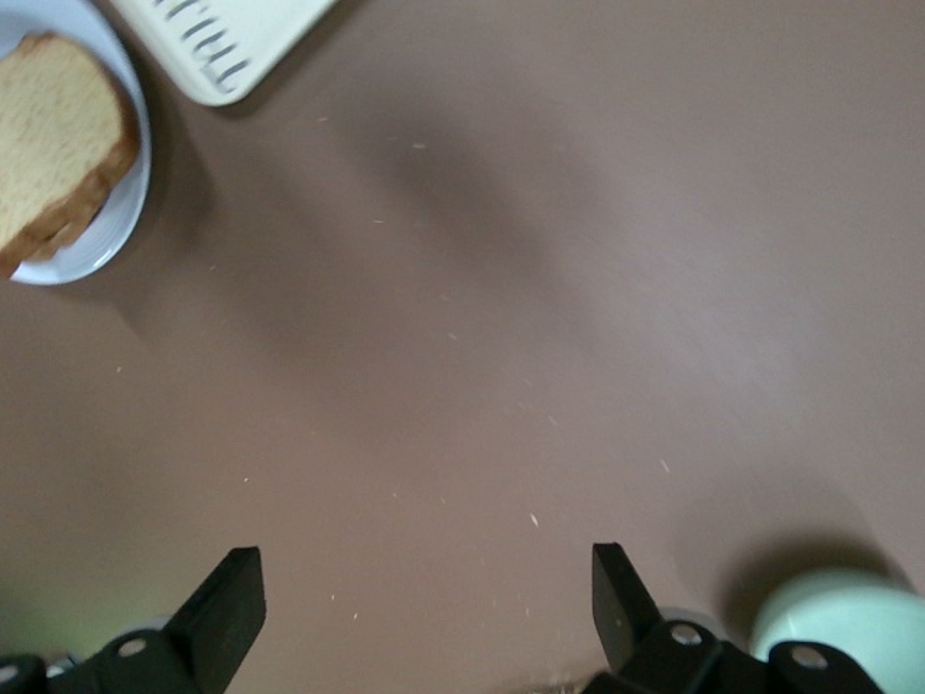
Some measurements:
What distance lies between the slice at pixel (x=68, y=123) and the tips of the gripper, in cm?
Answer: 37.2 centimetres in a straight line.
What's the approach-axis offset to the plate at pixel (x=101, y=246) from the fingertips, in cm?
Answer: Estimated 26.5 centimetres.
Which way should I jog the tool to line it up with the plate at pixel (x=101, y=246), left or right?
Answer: Should be left.
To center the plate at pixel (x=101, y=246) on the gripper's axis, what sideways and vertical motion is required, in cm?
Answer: You'd move 25.7 centimetres to the left and 10.7 centimetres up.
